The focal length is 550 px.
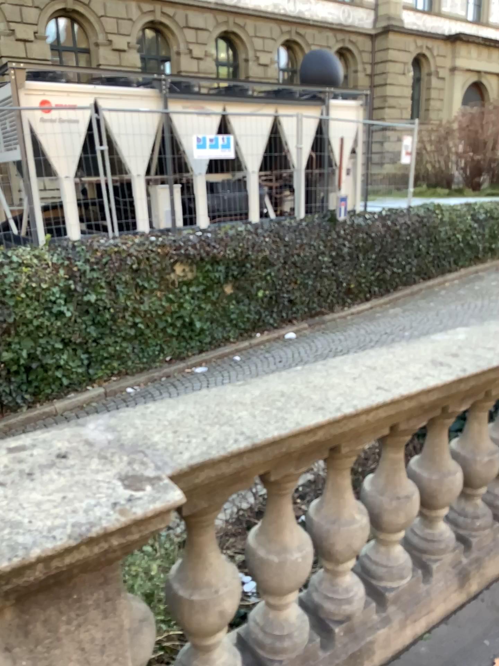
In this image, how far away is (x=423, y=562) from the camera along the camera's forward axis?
206 centimetres

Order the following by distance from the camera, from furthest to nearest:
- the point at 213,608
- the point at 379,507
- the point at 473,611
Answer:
the point at 473,611
the point at 379,507
the point at 213,608

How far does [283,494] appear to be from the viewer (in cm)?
153

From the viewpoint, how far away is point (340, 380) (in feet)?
5.11

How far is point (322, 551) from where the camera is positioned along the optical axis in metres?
1.70

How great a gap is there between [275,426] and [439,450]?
103 centimetres

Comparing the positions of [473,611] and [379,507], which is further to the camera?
[473,611]

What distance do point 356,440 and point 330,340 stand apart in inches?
18.2

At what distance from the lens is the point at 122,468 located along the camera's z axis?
106 cm

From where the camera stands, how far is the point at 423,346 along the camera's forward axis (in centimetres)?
186

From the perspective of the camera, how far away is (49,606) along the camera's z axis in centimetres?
100

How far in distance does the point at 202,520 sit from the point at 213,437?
300 mm

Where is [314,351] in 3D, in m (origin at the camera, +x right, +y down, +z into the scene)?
(0.22, 0.09, 1.83)

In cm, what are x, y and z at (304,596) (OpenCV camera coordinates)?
(17, 84, 171)

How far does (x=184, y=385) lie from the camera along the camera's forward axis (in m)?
1.51

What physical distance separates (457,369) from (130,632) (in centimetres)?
115

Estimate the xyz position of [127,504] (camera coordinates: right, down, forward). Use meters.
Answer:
(-0.21, 0.31, 0.96)

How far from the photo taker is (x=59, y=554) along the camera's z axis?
0.89 meters

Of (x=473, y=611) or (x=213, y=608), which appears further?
(x=473, y=611)

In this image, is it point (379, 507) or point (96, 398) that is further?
point (379, 507)

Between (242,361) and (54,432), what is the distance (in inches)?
27.0

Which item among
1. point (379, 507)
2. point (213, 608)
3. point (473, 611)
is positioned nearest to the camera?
point (213, 608)

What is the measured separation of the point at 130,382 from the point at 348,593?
100 cm
